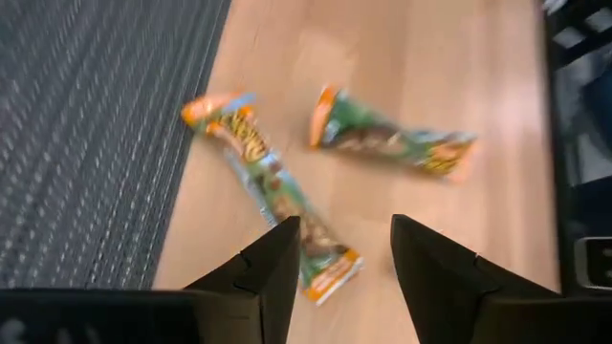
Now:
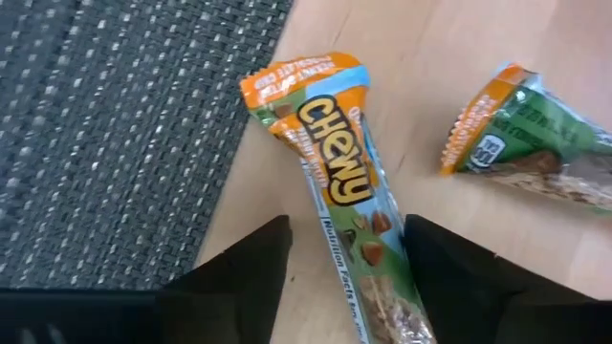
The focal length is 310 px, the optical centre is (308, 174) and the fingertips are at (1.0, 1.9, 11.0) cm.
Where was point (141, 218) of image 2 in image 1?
[132, 191]
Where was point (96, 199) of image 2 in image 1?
[100, 183]
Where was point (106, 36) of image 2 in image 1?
[99, 88]
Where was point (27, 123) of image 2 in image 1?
[47, 141]
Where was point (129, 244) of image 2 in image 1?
[125, 207]
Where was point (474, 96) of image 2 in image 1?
[317, 103]
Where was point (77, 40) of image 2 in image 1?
[80, 91]
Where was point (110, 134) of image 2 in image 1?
[107, 144]
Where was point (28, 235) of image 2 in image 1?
[52, 211]
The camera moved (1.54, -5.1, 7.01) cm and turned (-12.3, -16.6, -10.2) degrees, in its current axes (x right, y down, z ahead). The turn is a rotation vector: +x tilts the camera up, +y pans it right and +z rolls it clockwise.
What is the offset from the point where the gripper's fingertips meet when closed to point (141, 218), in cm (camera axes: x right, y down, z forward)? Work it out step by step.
In image 1: (132, 191)
Lens distortion: small
Corrected for the turn = (132, 191) rotated by (12.3, 16.6, 10.2) degrees = (240, 104)
Disparity in y = 104 − 218 = -114 px
Pixels from centre = 104 − 174 = -70 px
Depth = (focal length × move down − pixels from centre × move ahead) / disparity = (310 × (-5.1) − (-70) × 7.01) / (-114) = (-1581 − (-490.7)) / (-114) = -1090.3 / (-114) = 9.6 cm
Right of the camera = (x − centre x) × depth / focal length = (141 − 308) × 9.6 / 310 = -5.2 cm
Down from the camera = (y − centre y) × depth / focal length = (218 − 174) × 9.6 / 310 = 1.4 cm
From the fingertips = (right, down, depth) − fingertips = (-5.2, 1.4, 9.6) − (1.0, 1.9, 11.0) = (-6.2, -0.5, -1.4) cm
Between the fingers? no
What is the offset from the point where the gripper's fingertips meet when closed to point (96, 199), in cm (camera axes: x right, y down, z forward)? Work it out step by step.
In image 1: (100, 183)
Lens distortion: small
Corrected for the turn = (100, 183) rotated by (12.3, 16.6, 10.2) degrees = (215, 93)
Disparity in x = 215 − 96 = 119 px
Pixels from centre = 215 − 308 = -93 px
Depth = (focal length × move right − pixels from centre × move ahead) / disparity = (310 × 1.54 − (-93) × 7.01) / 119 = (477.4 − (-651.93)) / 119 = 1129.33 / 119 = 9.5 cm
Right of the camera = (x − centre x) × depth / focal length = (96 − 308) × 9.5 / 310 = -6.5 cm
Down from the camera = (y − centre y) × depth / focal length = (199 − 174) × 9.5 / 310 = 0.8 cm
From the fingertips = (right, down, depth) − fingertips = (-6.5, 0.8, 9.5) − (1.0, 1.9, 11.0) = (-7.5, -1.1, -1.5) cm
Between the fingers? no
